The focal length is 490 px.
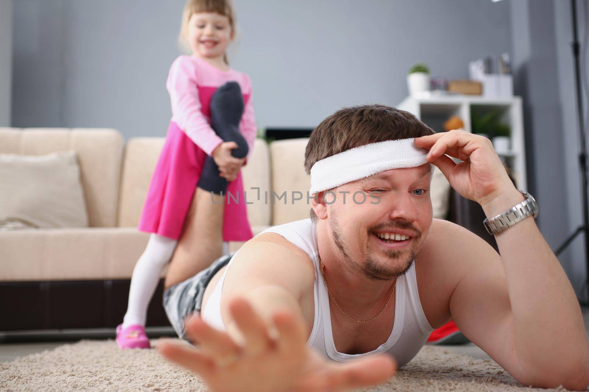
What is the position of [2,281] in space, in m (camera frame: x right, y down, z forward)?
(-1.21, 0.36, 2.04)

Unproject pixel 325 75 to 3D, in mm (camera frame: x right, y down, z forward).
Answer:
(266, -1050, 4266)

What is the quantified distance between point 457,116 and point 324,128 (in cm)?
315

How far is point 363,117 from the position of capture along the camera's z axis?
40.1 inches

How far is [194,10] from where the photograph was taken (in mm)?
1893

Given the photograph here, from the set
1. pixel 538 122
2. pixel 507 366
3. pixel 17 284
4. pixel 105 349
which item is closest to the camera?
pixel 507 366

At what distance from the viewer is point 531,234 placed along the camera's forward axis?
0.93 m

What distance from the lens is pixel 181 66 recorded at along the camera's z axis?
1842 millimetres

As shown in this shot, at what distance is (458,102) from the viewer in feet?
12.5

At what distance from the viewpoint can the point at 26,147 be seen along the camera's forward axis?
9.34 ft

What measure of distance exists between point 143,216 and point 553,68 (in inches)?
137

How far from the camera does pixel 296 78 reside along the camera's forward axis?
13.9ft

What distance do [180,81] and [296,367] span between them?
1505mm

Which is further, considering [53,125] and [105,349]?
[53,125]

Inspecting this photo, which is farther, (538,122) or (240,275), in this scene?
(538,122)

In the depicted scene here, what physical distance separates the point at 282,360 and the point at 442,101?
360 cm

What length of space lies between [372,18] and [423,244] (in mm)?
3706

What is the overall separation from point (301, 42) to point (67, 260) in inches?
114

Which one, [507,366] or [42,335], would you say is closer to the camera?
[507,366]

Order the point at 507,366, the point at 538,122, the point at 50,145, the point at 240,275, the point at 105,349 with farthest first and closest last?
the point at 538,122 → the point at 50,145 → the point at 105,349 → the point at 507,366 → the point at 240,275

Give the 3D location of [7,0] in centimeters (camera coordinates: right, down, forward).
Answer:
(-215, -147, 369)

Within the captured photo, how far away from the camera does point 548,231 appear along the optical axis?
12.3 feet

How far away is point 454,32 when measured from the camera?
4.38 meters
